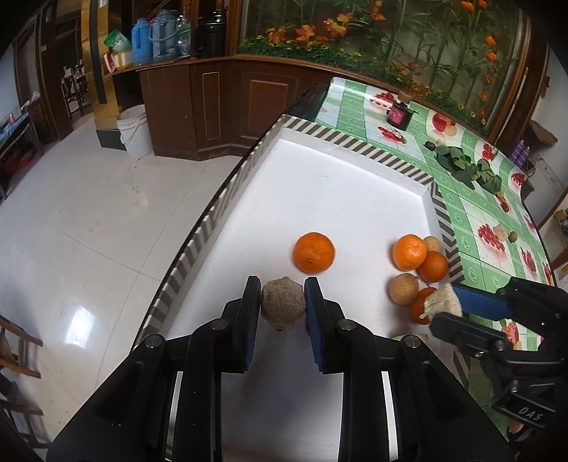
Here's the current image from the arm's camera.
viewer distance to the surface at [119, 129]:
1.27 metres
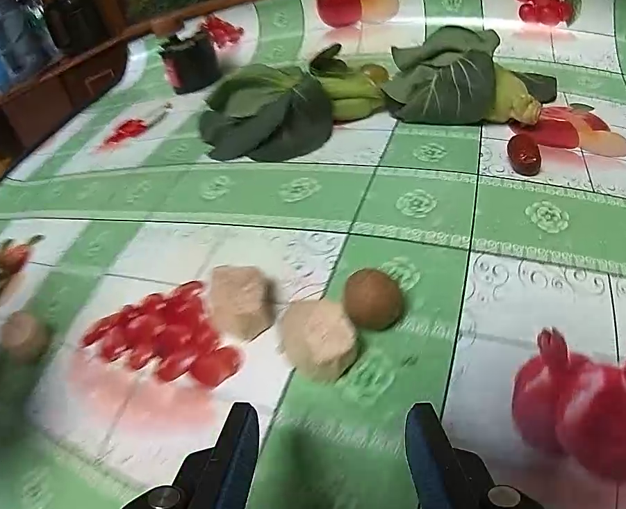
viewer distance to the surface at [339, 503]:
0.12 metres
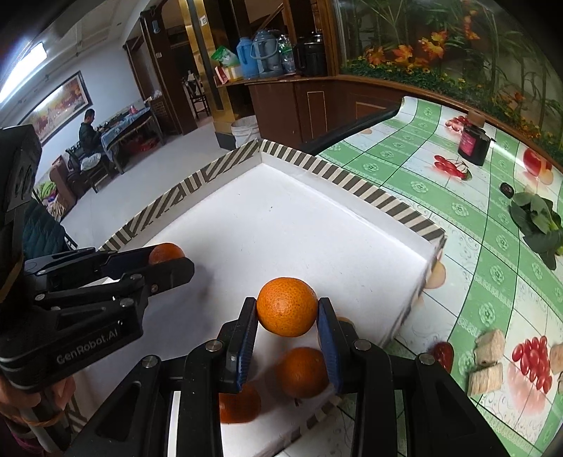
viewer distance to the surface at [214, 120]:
1.89 metres
